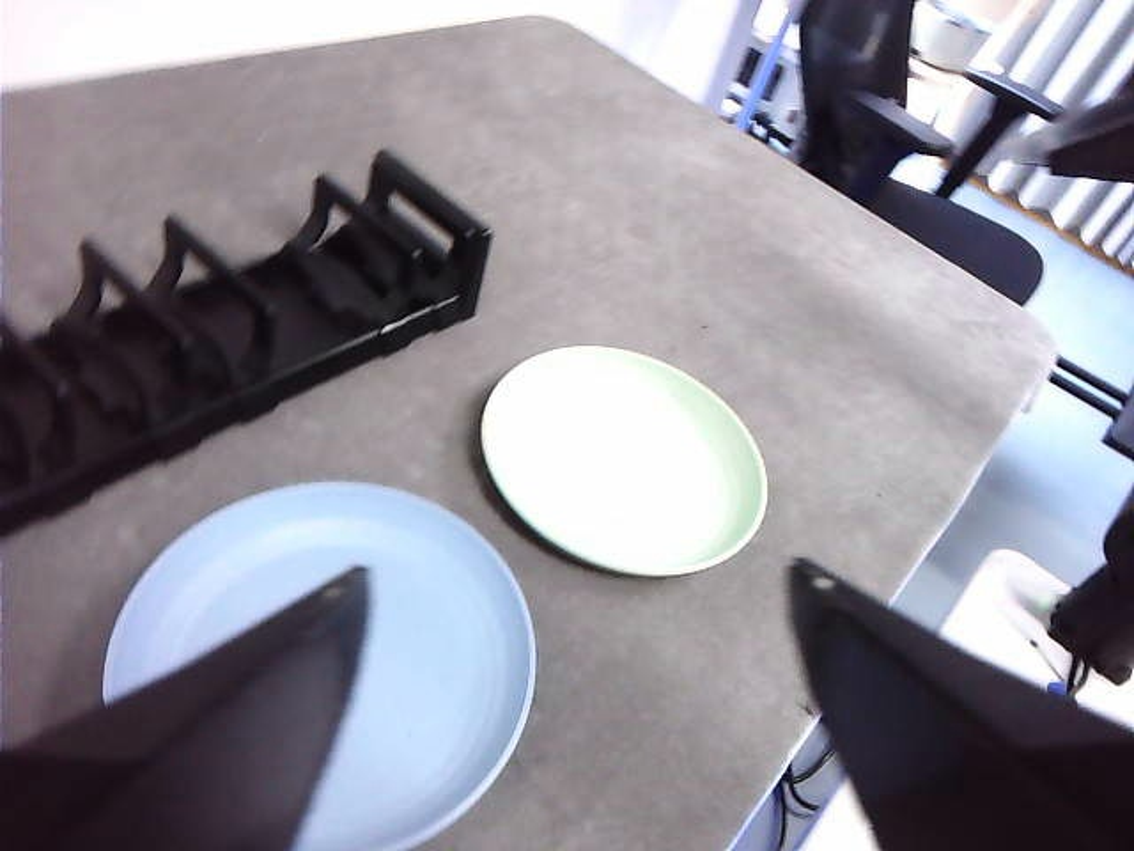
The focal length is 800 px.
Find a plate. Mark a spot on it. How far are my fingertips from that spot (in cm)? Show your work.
Where the fingertips would meet: at (580, 589), depth ≈ 13.3 cm
Plate: at (612, 451), depth ≈ 57.1 cm
Forward = object depth - fingertip depth = 57.1 - 13.3 = 43.8 cm
Right of the fingertips ≈ 2.3 cm
Down from the fingertips ≈ -0.9 cm
Distance = √(forward² + right² + down²) = √(43.8² + 2.3² + (-0.9)²) = 43.9 cm
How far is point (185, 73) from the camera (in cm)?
75.5
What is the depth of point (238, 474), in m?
0.479
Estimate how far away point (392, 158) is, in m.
0.609
